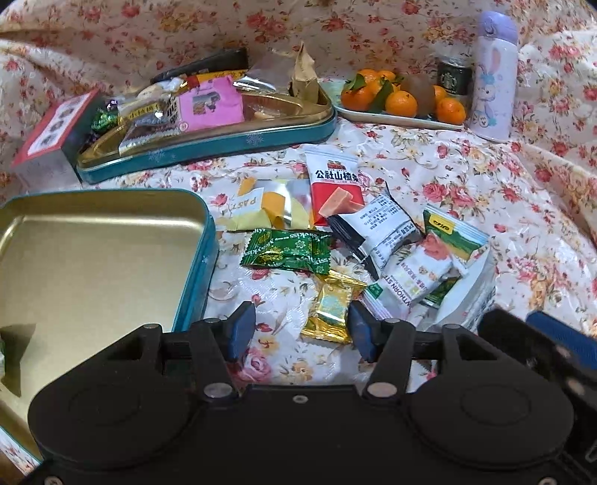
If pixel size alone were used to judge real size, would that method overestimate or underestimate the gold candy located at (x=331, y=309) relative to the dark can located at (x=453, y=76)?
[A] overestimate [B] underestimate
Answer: A
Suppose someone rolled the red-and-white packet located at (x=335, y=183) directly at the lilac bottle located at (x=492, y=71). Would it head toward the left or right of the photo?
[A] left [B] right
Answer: B
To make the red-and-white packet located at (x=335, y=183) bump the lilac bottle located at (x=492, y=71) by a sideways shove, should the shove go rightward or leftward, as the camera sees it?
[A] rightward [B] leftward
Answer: A
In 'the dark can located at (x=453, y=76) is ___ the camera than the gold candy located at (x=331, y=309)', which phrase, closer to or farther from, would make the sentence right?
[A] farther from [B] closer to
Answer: A
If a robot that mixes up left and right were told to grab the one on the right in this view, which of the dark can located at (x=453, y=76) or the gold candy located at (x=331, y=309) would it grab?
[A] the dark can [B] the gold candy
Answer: B
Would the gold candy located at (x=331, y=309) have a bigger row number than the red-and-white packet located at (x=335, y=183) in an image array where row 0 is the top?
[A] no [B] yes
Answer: B
